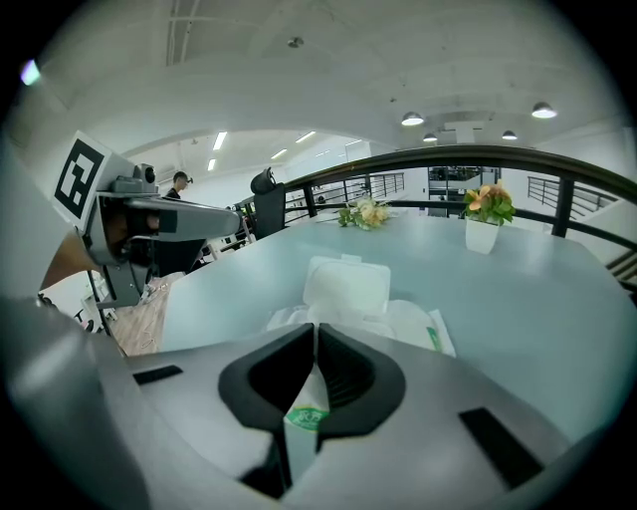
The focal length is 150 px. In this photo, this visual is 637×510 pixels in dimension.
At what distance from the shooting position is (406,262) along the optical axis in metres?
0.264

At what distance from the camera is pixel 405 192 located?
5286 millimetres

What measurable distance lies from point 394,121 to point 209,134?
17.510 feet

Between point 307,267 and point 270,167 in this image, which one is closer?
point 307,267

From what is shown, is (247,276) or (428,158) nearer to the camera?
(247,276)

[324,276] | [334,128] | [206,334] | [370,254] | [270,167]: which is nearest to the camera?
[324,276]

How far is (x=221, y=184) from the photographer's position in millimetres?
4616

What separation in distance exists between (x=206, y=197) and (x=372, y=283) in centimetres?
624.6

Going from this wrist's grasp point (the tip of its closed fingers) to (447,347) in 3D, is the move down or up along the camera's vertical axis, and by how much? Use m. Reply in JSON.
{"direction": "down", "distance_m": 0.034}

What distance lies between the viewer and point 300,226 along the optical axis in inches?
27.34

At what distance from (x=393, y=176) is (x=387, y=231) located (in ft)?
18.906

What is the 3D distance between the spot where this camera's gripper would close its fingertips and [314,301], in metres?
0.037

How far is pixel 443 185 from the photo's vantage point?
4598 millimetres

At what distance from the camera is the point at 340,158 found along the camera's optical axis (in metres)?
4.689

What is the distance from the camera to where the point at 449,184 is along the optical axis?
4.434m

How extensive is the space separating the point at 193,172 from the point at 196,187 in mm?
556

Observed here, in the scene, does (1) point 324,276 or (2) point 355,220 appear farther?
(2) point 355,220

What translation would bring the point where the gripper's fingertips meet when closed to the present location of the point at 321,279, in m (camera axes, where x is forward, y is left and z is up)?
(0.041, -0.009, 0.026)

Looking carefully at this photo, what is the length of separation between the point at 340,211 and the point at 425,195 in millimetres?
6659

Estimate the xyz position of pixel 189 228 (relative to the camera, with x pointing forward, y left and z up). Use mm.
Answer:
(103, 110, 20)

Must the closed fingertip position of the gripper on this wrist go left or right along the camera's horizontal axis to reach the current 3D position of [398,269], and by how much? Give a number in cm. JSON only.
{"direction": "right", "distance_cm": 14.9}

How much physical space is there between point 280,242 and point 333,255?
0.254m

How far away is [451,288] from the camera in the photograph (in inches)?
7.01

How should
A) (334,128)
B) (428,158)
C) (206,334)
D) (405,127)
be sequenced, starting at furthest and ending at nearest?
1. (405,127)
2. (334,128)
3. (428,158)
4. (206,334)

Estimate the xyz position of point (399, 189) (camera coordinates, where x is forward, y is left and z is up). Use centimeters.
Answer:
(505.9, -301.5, 237.4)

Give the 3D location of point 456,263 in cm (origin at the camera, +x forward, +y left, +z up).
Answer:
(22.3, -25.4, -2.0)

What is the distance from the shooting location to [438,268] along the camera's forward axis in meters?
0.225
